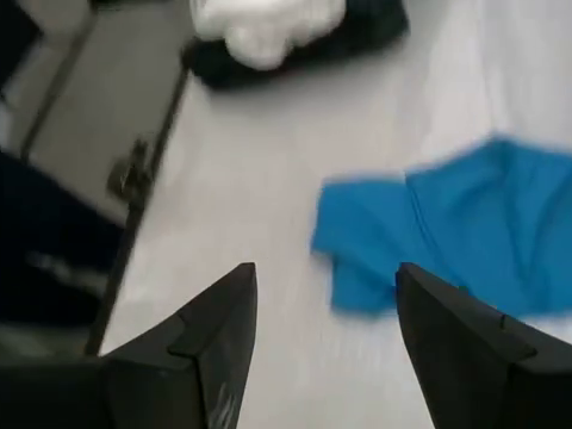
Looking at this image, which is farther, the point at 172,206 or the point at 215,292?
the point at 172,206

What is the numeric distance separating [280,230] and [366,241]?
103mm

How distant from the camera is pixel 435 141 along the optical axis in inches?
16.99

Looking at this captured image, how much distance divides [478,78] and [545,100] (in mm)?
76

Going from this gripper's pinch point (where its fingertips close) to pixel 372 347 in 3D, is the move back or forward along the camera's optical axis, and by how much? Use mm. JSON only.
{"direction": "forward", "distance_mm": 245}

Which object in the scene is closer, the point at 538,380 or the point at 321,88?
the point at 538,380

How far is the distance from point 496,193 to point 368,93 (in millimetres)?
205

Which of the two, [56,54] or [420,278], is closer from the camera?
[420,278]

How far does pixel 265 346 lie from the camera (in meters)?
0.384

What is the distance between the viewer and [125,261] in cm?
47.6

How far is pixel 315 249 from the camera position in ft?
1.327

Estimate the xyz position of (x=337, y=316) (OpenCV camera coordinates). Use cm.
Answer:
(5.1, 10.0, 37.8)

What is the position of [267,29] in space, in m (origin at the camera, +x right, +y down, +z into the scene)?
(-0.023, -0.230, 0.480)

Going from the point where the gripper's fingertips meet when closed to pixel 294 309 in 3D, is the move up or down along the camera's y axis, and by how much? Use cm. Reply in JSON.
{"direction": "down", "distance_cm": 7.7}

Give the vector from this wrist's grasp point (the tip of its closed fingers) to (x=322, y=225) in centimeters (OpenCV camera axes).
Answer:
(2.7, -0.7, 29.7)

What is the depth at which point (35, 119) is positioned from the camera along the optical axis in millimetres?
1910

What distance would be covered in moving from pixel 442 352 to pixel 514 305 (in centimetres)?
29.3

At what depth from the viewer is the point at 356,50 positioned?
508mm

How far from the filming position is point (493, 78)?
446 millimetres

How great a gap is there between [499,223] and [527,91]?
18.0 centimetres

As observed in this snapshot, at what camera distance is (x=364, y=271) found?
0.378 metres

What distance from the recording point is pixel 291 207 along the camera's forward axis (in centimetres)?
44.8

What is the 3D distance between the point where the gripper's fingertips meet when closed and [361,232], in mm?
285

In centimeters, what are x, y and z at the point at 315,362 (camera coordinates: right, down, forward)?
(2.8, 13.9, 36.2)

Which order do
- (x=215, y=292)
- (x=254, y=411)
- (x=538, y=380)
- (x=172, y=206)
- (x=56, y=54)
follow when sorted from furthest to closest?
1. (x=56, y=54)
2. (x=172, y=206)
3. (x=254, y=411)
4. (x=215, y=292)
5. (x=538, y=380)

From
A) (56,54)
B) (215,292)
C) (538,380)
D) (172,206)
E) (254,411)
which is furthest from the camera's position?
(56,54)

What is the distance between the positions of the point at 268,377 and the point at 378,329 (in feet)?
0.372
